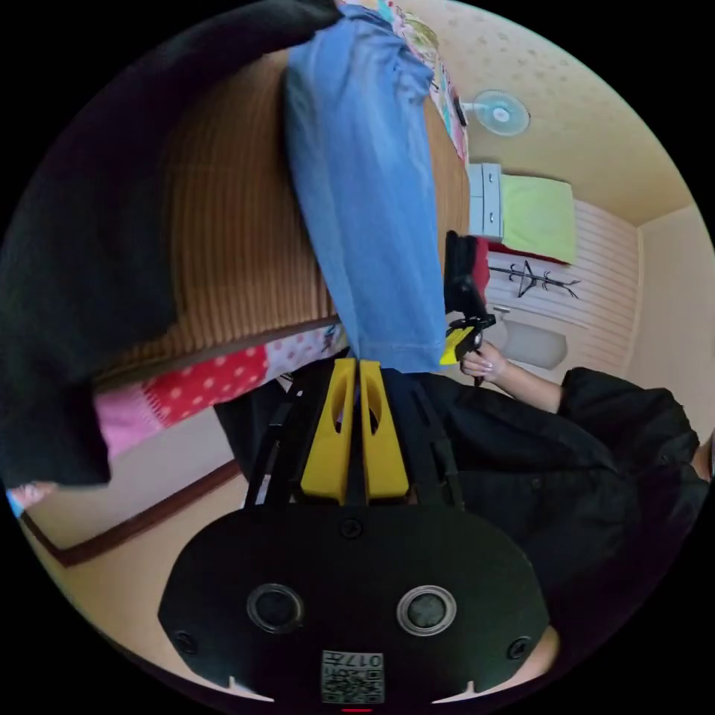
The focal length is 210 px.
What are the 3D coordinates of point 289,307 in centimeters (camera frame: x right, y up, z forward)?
(-8.0, 6.5, 22.0)

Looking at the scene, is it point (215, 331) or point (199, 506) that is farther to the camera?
point (199, 506)

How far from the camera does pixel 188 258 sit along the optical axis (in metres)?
0.122

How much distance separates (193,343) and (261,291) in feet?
0.271

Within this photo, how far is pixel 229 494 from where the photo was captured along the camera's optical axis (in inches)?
34.73

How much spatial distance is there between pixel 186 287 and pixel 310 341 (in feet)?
0.523

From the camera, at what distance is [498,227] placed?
1503mm

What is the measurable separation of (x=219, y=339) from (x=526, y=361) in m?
2.959

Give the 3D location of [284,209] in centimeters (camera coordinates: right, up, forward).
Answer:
(-7.6, 15.6, 16.6)

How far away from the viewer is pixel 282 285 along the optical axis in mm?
204

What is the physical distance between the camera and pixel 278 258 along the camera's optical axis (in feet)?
0.613

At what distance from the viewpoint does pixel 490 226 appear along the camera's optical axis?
154.1 cm

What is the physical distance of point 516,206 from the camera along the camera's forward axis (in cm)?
137.1

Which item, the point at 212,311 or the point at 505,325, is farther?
the point at 505,325

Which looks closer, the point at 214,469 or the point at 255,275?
the point at 255,275

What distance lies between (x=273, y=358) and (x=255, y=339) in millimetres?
35

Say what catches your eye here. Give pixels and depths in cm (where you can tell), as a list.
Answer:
- small white sticker (353, 676)
- patterned bedsheet (216, 376): 17.5 cm

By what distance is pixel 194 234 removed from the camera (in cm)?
11.6
